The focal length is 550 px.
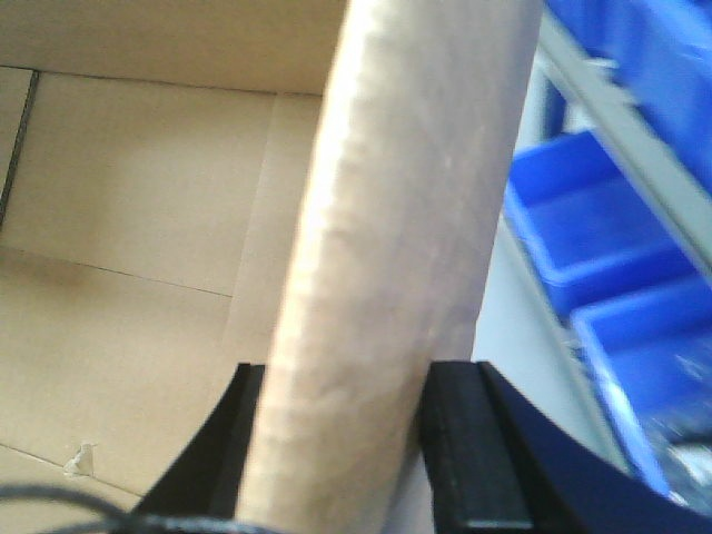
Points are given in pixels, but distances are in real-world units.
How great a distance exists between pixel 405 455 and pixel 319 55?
0.225 m

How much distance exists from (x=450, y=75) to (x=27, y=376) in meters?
0.361

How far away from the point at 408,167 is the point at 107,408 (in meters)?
0.316

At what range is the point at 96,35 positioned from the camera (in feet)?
1.022

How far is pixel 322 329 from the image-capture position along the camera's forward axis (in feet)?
0.236

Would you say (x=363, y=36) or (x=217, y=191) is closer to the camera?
(x=363, y=36)

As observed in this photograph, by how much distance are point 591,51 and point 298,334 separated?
798 mm

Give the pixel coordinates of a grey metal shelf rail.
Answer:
[645,167]

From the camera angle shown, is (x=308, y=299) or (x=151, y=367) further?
(x=151, y=367)

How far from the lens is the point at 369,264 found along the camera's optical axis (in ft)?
0.261

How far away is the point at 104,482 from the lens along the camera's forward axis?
1.069 ft

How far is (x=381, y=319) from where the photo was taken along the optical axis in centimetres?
8.5

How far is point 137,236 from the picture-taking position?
35.8 centimetres

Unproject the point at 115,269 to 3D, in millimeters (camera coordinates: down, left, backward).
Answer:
(14, 157, -359)

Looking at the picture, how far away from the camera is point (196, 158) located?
0.352m

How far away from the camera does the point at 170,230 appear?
35.1cm

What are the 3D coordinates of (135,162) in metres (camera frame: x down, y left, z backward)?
(-0.057, 0.146, -0.365)

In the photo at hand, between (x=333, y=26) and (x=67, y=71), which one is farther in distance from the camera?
(x=67, y=71)
